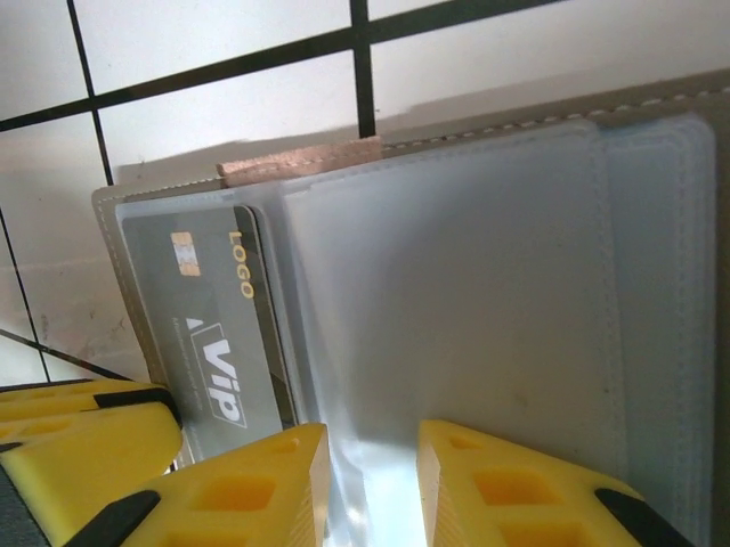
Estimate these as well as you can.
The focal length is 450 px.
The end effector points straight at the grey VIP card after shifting 42 mm to the left and 27 mm up.
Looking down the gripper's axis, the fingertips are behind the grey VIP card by 30 mm.
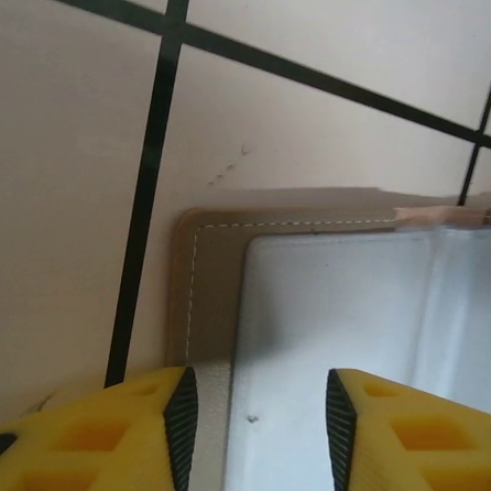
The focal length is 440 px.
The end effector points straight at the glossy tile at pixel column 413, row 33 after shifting 38 mm to the right and 68 mm up.
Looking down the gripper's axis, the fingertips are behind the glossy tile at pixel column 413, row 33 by 50 mm.
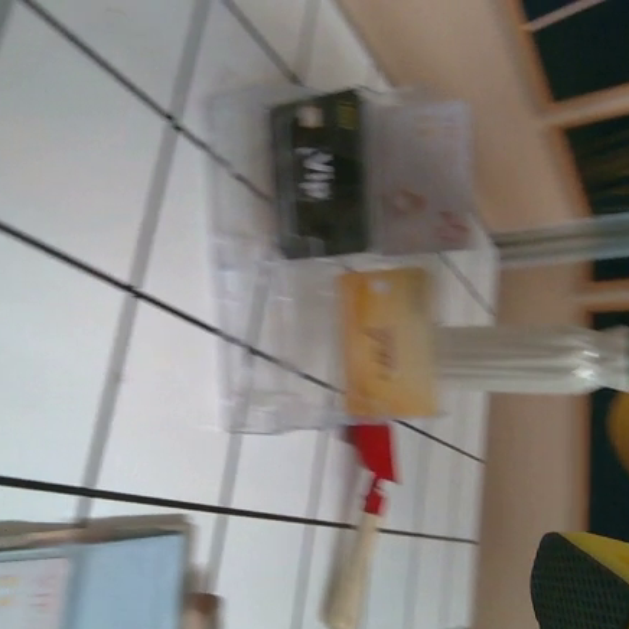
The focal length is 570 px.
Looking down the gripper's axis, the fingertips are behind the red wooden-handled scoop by 290 mm.
